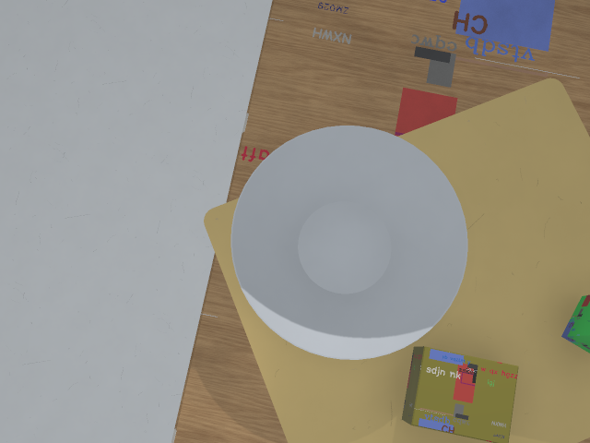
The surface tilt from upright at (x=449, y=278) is 49 deg.
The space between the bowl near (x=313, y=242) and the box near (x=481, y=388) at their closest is 0.01 m.
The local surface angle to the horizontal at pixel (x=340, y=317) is 38 deg.
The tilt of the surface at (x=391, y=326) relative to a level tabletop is 40 deg.
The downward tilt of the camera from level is 79 deg.
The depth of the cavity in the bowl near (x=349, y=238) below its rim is 0.04 m.
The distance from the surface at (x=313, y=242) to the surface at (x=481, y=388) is 0.17 m.
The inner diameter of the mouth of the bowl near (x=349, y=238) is 0.18 m.
